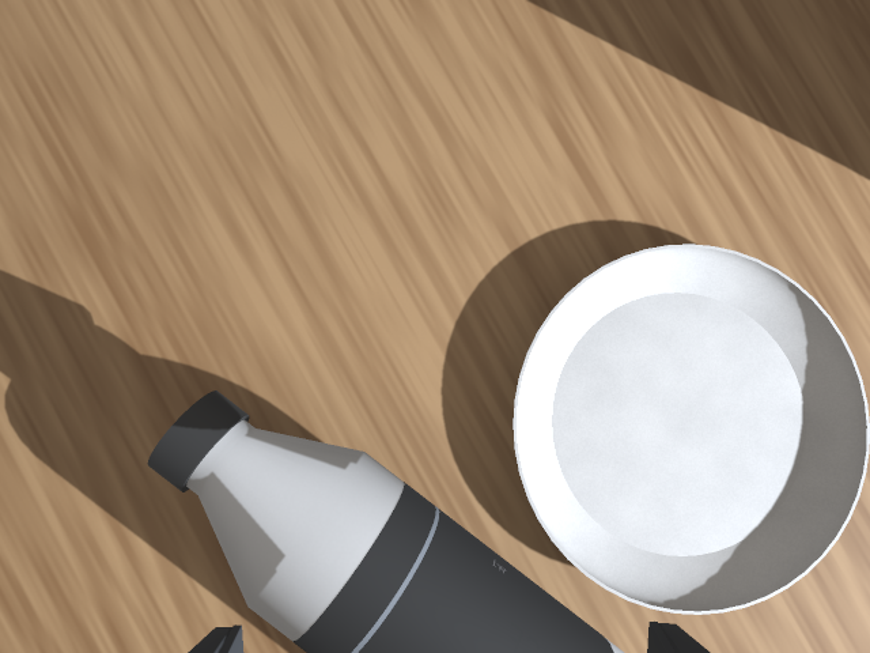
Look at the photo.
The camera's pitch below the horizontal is 85°.
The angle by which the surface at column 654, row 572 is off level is 24°.
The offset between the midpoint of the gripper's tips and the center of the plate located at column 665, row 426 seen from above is 0.103 m.
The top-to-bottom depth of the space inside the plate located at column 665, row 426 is 0.010 m.
